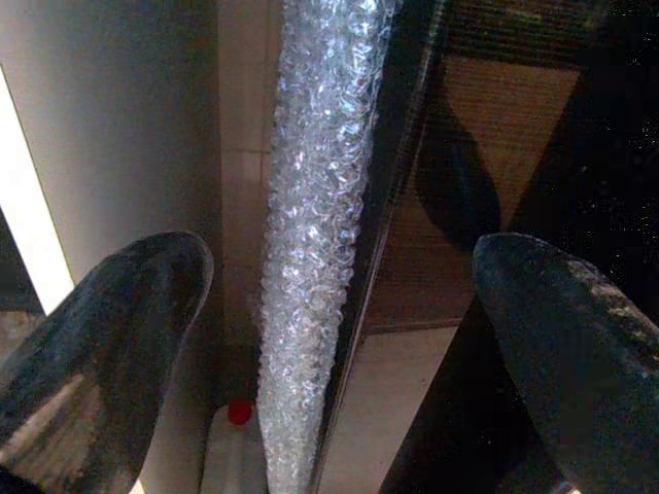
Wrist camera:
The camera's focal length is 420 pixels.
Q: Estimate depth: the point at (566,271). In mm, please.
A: 72 millimeters
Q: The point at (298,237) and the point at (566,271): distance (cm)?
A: 10.3 centimeters
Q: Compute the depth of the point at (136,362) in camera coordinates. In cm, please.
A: 6.6 centimeters
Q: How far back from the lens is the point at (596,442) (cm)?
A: 6.3 centimeters
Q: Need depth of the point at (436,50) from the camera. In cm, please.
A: 10.1 centimeters
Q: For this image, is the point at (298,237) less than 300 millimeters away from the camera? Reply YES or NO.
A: YES
